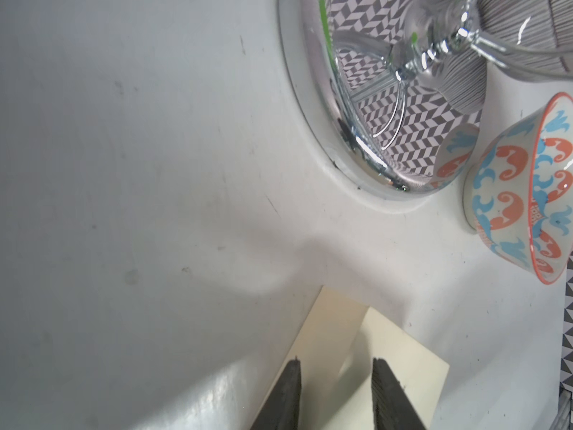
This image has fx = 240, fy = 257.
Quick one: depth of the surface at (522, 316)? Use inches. 10.5in
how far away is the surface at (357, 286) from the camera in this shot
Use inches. 5.2in
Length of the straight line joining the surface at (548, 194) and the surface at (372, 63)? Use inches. 9.2in
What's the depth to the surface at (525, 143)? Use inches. 5.4in
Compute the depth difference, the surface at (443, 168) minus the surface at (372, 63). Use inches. 0.8in
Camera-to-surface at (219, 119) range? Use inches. 3.8in
